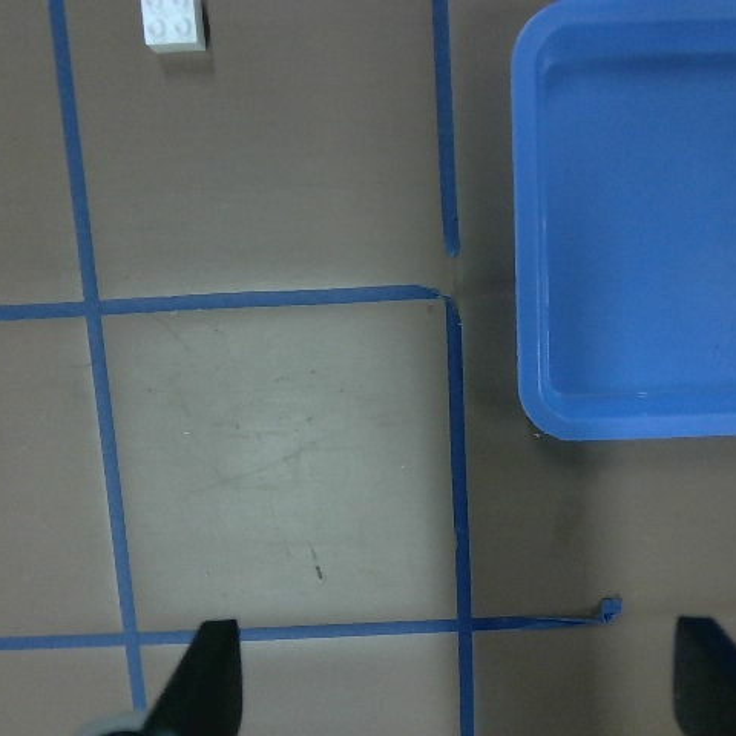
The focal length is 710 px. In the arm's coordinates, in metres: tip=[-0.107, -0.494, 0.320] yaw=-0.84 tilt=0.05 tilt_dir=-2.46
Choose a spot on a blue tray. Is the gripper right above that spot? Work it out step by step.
Blue tray: at (703, 144)
Going straight down, the gripper lands at: (425, 378)
Error right in the image: about 0.179 m
Error up in the image: about 0.154 m
Image right, in the arm's axes = (cos(yaw), sin(yaw)) = (cos(-0.84), sin(-0.84)) = (0.667, -0.745)
Image up, in the arm's axes = (-sin(yaw), cos(yaw)) = (0.745, 0.667)
Move = error right * image right + error up * image up = 0.179 * (0.667, -0.745) + 0.154 * (0.745, 0.667) = (0.234, -0.031) m
Target = tip + move = (-0.107, -0.494) + (0.234, -0.031) = (0.127, -0.525) m
Length of the move = sqrt(0.234^2 + (-0.031)^2) = 0.236 m
Lined up (within 0.02 m)? 0.236 >= 0.02, so no
